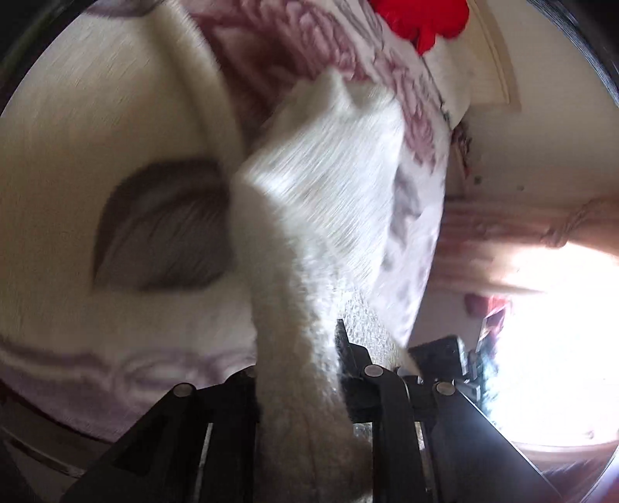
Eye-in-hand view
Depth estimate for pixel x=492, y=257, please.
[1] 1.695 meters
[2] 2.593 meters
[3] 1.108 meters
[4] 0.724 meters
3
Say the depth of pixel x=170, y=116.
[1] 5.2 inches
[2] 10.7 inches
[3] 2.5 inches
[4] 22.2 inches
1
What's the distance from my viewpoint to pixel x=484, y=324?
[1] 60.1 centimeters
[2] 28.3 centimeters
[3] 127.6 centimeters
3
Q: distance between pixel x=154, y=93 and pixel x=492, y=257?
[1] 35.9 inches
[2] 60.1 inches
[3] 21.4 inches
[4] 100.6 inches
2
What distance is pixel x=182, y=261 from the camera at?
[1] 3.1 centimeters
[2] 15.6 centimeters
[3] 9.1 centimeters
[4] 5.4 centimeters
2
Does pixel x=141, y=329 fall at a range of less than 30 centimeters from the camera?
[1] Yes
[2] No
1
